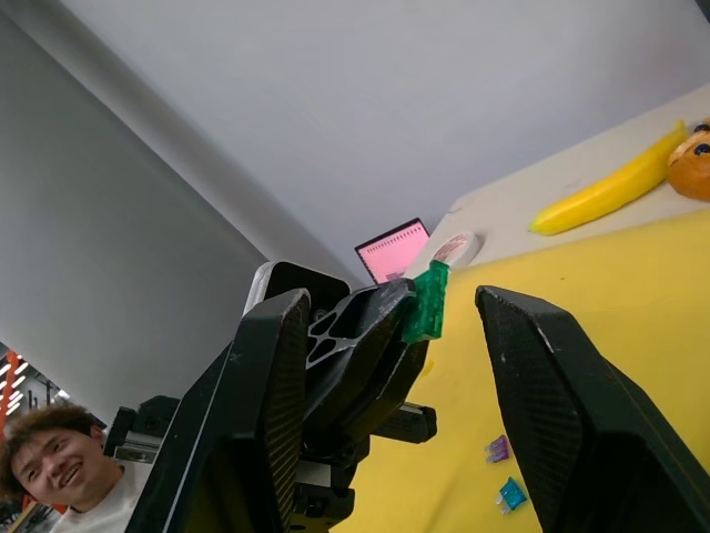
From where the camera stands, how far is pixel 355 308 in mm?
126

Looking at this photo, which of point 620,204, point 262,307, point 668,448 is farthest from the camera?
point 620,204

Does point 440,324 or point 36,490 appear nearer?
point 440,324

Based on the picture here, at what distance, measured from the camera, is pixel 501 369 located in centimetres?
9.7

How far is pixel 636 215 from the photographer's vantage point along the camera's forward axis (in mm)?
456

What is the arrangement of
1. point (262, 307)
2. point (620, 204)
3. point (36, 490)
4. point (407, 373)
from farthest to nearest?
point (36, 490), point (620, 204), point (407, 373), point (262, 307)

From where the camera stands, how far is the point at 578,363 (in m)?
0.067

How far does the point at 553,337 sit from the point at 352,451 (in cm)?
8.2

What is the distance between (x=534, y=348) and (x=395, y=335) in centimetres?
4.0

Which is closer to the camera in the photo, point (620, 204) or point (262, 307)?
point (262, 307)

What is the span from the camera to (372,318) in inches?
4.44

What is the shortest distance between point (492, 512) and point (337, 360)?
236 millimetres

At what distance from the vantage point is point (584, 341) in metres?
0.071

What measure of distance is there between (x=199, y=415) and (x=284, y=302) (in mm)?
31

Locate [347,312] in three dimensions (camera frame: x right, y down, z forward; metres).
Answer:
(-0.002, 0.013, 0.127)

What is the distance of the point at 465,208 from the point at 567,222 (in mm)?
325

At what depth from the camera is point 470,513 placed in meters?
0.294

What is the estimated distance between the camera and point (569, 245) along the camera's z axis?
1.506 feet

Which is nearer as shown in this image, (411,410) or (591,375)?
(591,375)

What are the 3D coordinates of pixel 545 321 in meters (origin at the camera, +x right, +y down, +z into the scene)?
(0.033, 0.009, 0.075)

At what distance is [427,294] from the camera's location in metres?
0.099

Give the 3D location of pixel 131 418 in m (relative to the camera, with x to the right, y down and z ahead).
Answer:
(-0.066, 0.045, 0.129)

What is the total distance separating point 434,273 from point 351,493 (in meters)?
0.075
